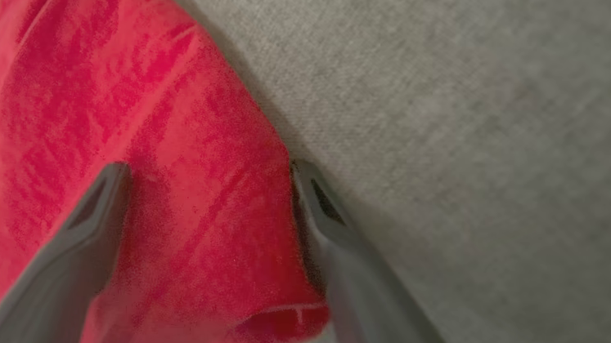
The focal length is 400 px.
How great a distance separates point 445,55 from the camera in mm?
73

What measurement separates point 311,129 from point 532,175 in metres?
0.047

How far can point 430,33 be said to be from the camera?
0.244 ft

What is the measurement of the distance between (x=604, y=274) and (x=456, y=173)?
2.4 cm

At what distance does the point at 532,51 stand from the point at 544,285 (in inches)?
1.29

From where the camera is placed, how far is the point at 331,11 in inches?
3.56

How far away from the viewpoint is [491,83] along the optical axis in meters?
0.068

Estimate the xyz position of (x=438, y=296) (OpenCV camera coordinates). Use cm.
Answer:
(2.3, 2.2, 7.7)

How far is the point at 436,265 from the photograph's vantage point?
0.078 metres

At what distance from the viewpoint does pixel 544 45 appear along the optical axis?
6.1 cm

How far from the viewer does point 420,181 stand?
3.09 inches

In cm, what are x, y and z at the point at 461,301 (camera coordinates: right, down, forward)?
(2.5, 2.1, 7.3)

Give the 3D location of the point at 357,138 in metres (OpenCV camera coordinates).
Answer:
(0.010, -0.007, 0.089)

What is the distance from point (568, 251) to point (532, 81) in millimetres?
24

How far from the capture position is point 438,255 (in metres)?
0.077

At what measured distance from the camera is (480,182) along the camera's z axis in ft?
0.232
